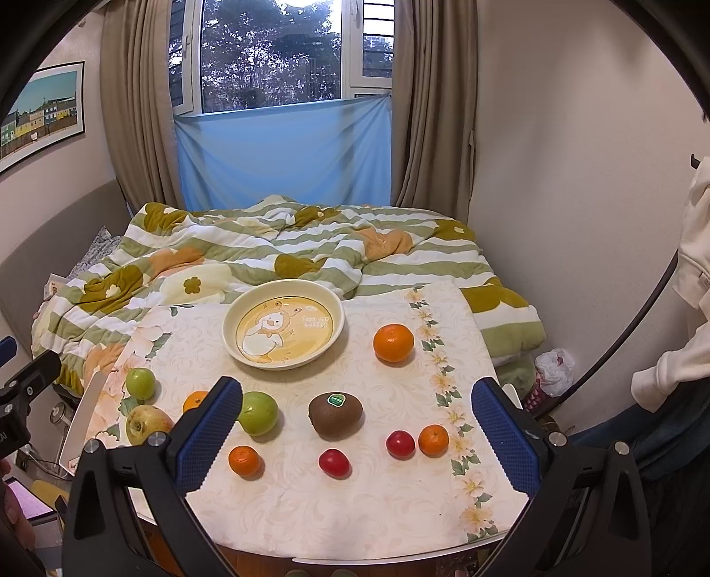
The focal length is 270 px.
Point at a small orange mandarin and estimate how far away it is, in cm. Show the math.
Pixel: (393, 343)
Endpoints: (372, 343), (413, 343)
Span in the image = 413 - 372 = 41 px
True span ~ 5.8 cm
Depth = focal length * true span / span in the image = 270 * 5.8 / 41 = 38.2 cm
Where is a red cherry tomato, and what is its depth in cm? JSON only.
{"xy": [331, 461], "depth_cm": 25.7}
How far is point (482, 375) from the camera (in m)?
0.358
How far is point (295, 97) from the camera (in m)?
1.187
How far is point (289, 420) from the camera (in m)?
0.319
